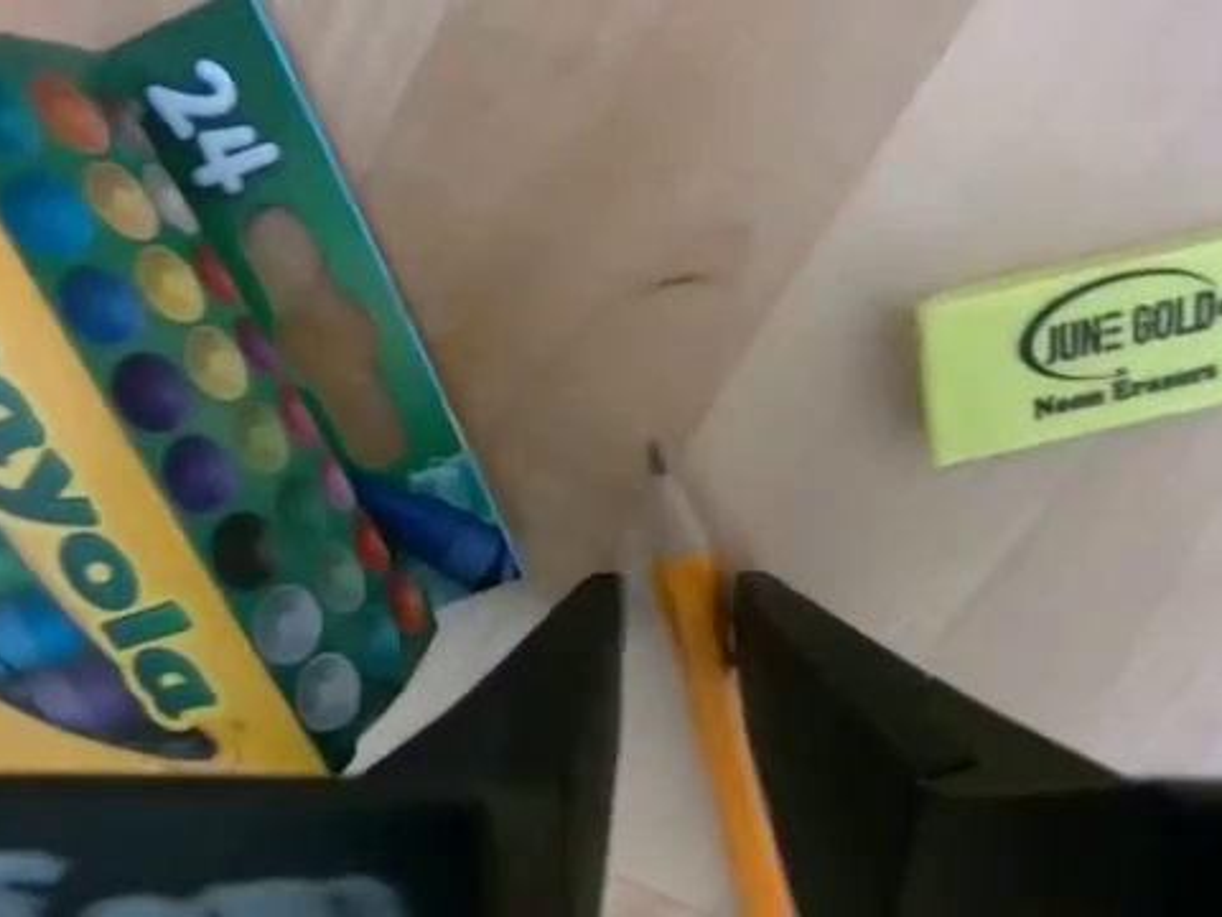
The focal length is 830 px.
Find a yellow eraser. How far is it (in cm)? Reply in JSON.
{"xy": [1108, 342], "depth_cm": 9.5}
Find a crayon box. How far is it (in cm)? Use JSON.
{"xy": [136, 523], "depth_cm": 7.0}
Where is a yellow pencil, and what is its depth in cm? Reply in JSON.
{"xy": [683, 561], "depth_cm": 10.5}
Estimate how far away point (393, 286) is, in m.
0.09
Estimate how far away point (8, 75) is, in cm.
6.5
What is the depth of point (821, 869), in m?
0.07
